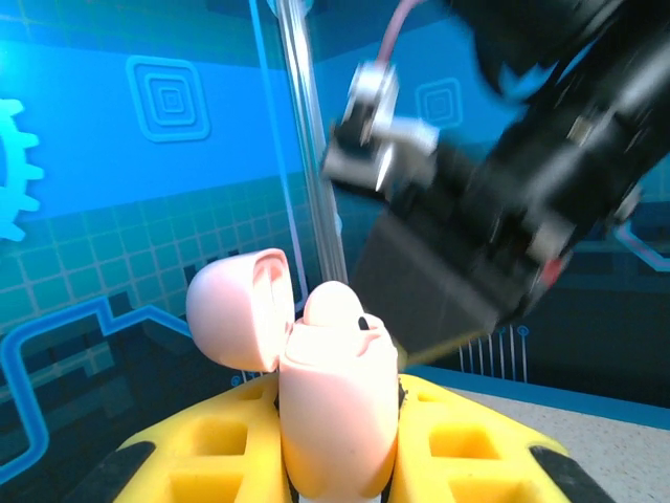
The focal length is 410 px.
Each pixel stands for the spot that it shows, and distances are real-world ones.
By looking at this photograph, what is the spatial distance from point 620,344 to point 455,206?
60.5 centimetres

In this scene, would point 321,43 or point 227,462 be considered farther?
point 321,43

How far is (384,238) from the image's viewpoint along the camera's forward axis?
160mm

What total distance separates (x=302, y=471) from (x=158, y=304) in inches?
22.03

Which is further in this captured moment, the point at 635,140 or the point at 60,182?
the point at 60,182

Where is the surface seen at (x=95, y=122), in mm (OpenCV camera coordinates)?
(-299, -161, 505)

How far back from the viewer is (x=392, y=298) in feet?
0.52

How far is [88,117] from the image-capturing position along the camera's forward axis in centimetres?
49.8

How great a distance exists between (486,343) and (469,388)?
0.08 meters

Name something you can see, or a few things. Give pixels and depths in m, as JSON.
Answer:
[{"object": "pink earbud", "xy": [333, 302], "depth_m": 0.079}, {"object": "pale pink charging case", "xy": [337, 402], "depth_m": 0.061}]

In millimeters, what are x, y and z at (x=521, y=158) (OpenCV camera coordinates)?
(75, -37, 163)

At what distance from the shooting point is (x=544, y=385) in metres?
0.68

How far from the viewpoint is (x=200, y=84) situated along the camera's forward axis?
24.61 inches

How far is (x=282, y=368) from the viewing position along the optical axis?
0.213 feet

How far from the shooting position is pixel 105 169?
1.686ft

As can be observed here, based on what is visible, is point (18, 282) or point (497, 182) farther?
point (18, 282)

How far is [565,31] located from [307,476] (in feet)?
0.60

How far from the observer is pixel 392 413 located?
0.07m
